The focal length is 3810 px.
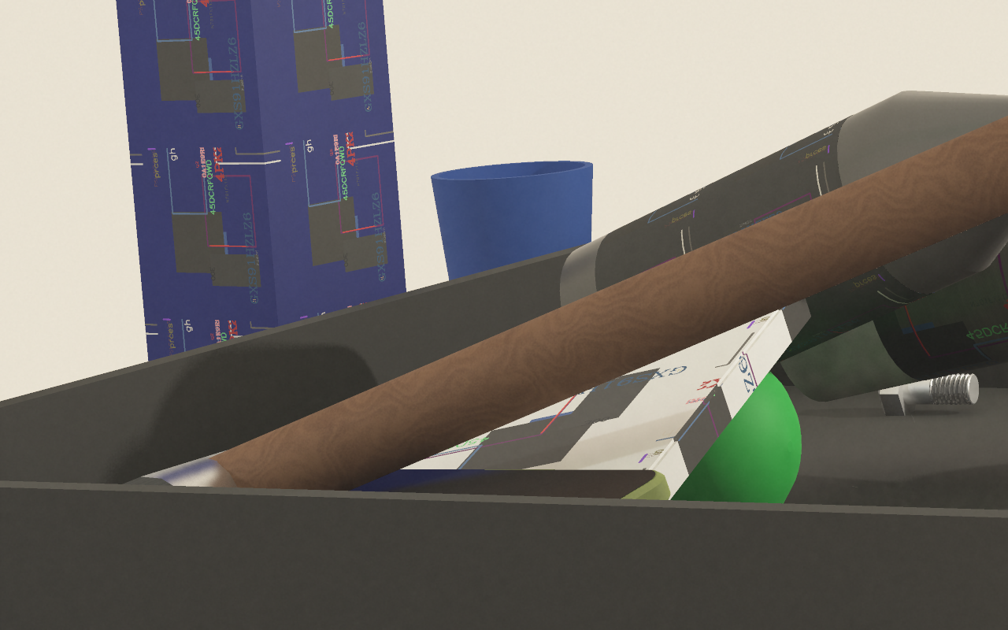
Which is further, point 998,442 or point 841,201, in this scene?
point 998,442

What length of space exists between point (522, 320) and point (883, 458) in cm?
14.8

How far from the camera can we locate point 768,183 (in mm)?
1222

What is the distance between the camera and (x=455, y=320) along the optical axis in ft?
4.524

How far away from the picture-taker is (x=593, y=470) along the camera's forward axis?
1.037m

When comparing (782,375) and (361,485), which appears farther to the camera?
(782,375)

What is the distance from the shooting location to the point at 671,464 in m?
1.071

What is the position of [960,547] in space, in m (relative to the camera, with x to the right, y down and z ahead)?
(0.104, 0.053, 0.866)

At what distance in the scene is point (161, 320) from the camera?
1.362 m

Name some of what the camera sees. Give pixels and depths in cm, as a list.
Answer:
- bolt (930, 394): 144.9 cm

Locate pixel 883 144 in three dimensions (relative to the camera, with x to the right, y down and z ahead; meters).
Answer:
(0.119, -0.054, 1.196)

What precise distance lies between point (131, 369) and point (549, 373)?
19.9cm

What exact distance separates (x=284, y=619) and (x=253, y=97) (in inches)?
15.14

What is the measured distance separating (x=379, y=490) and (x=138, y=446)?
0.146 meters

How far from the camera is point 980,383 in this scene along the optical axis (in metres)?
1.509

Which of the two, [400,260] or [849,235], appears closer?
[849,235]

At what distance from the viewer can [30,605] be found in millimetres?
1009

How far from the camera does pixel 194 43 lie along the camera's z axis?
4.369ft
